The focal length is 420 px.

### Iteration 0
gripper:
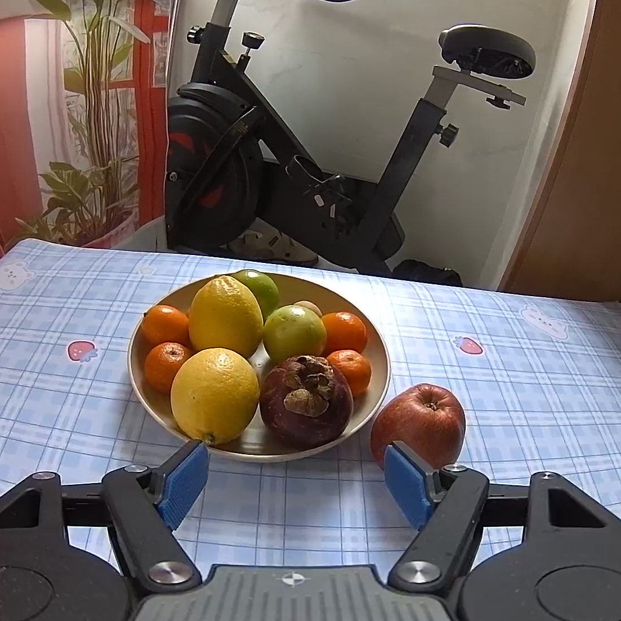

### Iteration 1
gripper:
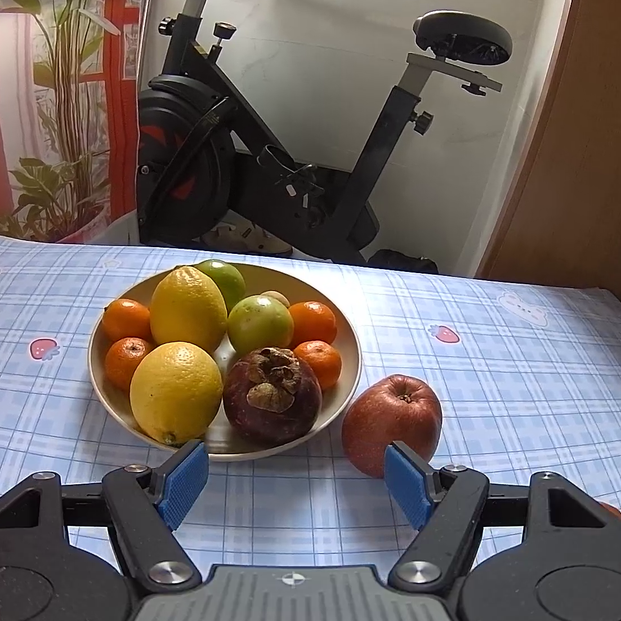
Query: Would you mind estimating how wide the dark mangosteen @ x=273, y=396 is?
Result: approximately 5.6 cm
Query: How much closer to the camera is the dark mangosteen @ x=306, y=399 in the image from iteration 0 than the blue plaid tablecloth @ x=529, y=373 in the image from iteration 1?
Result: 10.9 cm
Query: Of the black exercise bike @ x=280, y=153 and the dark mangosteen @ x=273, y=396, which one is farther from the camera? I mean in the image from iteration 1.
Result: the black exercise bike
